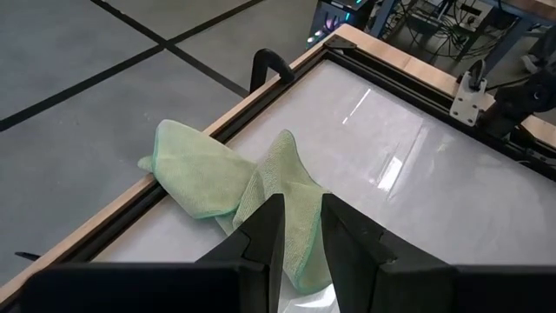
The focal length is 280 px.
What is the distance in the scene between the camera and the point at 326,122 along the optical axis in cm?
52.3

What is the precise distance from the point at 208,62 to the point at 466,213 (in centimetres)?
186.3

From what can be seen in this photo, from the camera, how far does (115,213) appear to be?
13.76 inches

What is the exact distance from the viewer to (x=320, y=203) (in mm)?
356

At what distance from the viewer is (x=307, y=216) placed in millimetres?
347

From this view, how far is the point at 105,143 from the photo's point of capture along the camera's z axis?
1.445 metres

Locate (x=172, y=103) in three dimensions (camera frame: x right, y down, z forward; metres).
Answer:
(-0.642, -0.334, 1.673)

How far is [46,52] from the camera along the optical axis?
5.878 ft

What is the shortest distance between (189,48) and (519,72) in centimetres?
265.7

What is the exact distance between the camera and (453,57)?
229.1 cm

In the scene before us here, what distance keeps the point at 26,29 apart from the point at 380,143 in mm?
2495

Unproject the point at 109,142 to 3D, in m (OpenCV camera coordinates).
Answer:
(-0.890, -0.088, 1.452)

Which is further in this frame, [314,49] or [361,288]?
[314,49]

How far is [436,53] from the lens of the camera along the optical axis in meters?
2.306

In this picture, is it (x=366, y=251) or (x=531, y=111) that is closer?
(x=366, y=251)

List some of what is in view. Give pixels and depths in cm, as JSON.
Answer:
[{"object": "black clamp", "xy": [271, 64], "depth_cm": 55.3}, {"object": "crumpled pale green towel", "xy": [228, 177], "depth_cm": 37.8}]

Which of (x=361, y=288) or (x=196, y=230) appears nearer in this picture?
(x=361, y=288)

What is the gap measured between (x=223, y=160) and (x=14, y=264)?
1229mm
